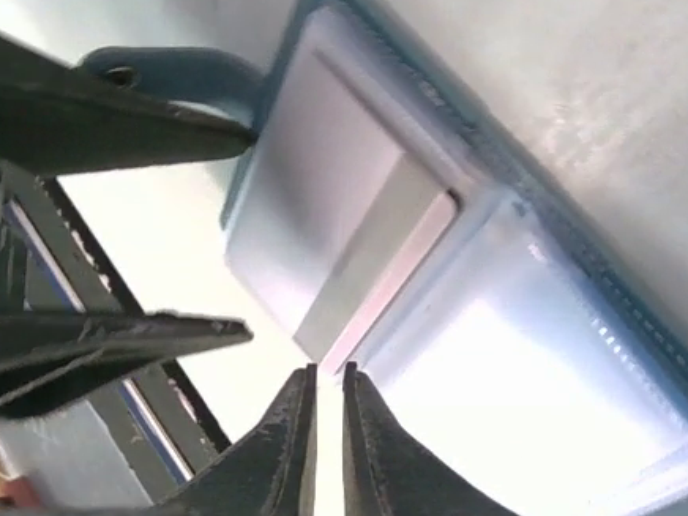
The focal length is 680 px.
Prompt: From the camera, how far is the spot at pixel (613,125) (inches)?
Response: Estimated at 5.3 in.

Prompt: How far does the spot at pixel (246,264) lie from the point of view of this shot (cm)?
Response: Looks like 22.4 cm.

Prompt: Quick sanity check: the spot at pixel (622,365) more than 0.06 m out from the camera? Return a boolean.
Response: True

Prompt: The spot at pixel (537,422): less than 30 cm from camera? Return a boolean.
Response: True

